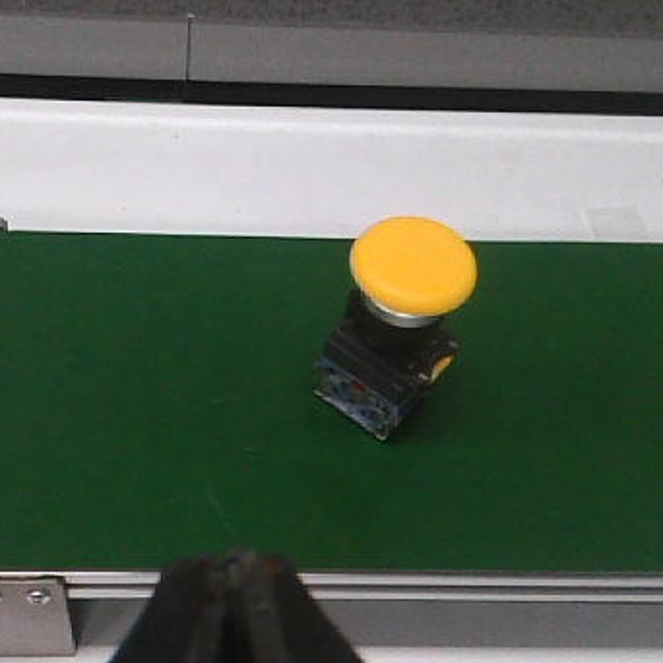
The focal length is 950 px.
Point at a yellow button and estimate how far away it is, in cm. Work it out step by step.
Location: (415, 266)
Endpoints: (351, 266), (475, 266)
Size in the image = 475 − 351 = 124 px
Actual size ≈ 3.7 cm
Distance = focal length × actual size ÷ size in the image = 950 × 3.7 ÷ 124 = 28.3 cm
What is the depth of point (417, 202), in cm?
50.1
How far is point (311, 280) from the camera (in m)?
0.378
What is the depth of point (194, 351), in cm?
35.7
